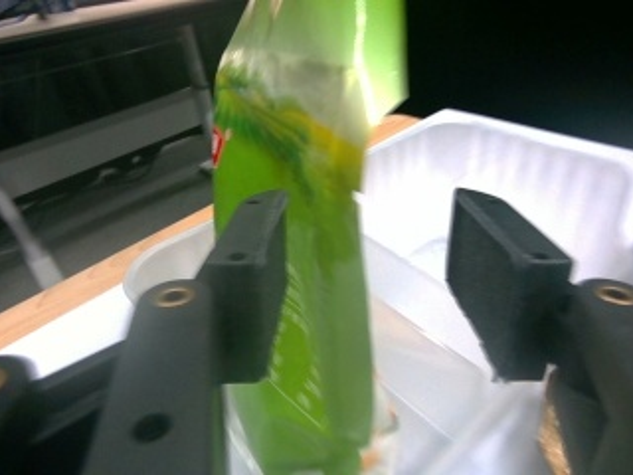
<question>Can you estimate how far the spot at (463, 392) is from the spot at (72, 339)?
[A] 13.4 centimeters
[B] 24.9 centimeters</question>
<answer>[B] 24.9 centimeters</answer>
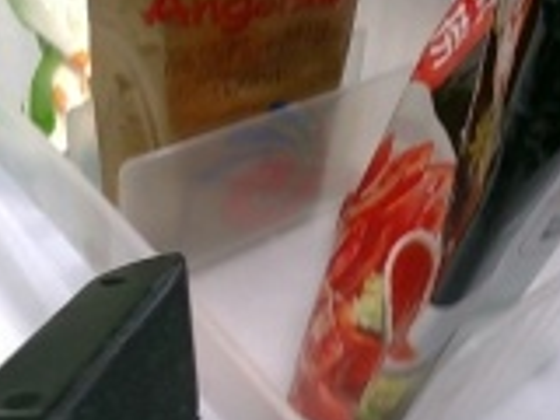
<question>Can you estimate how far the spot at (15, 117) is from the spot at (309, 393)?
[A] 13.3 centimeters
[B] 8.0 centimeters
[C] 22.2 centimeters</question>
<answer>[A] 13.3 centimeters</answer>
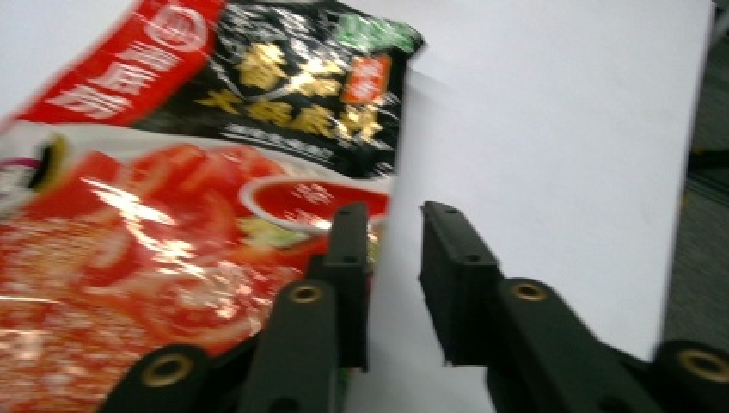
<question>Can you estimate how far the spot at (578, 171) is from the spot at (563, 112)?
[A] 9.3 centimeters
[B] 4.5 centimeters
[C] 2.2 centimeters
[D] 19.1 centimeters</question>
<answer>[B] 4.5 centimeters</answer>
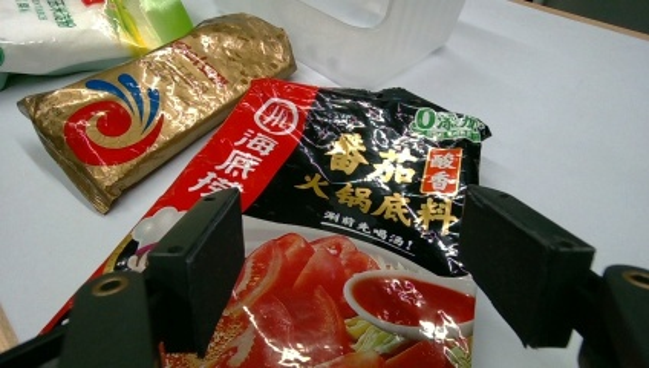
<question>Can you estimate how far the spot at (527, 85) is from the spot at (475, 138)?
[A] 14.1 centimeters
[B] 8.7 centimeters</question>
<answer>[A] 14.1 centimeters</answer>
